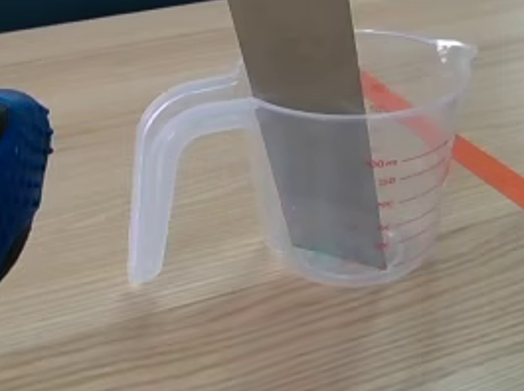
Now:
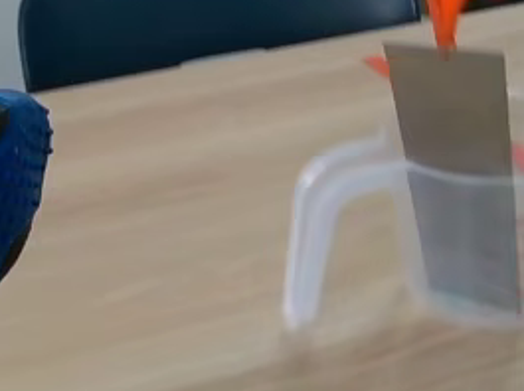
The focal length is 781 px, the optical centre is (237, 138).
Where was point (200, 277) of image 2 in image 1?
[48, 234]
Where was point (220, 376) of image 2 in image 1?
[51, 339]
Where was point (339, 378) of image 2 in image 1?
[182, 339]
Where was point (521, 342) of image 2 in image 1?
[384, 300]
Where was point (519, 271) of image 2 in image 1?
[379, 221]
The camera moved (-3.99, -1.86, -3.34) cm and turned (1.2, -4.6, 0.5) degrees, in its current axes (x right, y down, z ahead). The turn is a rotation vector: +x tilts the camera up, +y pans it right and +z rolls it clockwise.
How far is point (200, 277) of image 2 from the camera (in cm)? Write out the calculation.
In image 1: (48, 234)
Lens distortion: small
Without the rotation = (48, 234) rotated by (-1.2, 4.6, -0.5) degrees = (114, 250)
Shift in x = 114 − 200 = -86 px
Pixels from centre = 114 − 237 = -123 px
Depth = (focal length × move right − pixels from centre × move ahead) / shift = (781 × (-3.99) − (-123) × (-3.34)) / (-86) = (-3116.19 − 410.82) / (-86) = -3527.01 / (-86) = 41.0 cm
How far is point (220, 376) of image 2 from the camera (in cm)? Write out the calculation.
In image 1: (51, 339)
Lens distortion: small
Without the rotation = (51, 339) rotated by (-1.2, 4.6, -0.5) degrees = (117, 355)
Shift in x = 117 − 220 = -103 px
Pixels from centre = 117 − 237 = -120 px
Depth = (focal length × move right − pixels from centre × move ahead) / shift = (781 × (-3.99) − (-120) × (-3.34)) / (-103) = (-3116.19 − 400.8) / (-103) = -3516.99 / (-103) = 34.1 cm
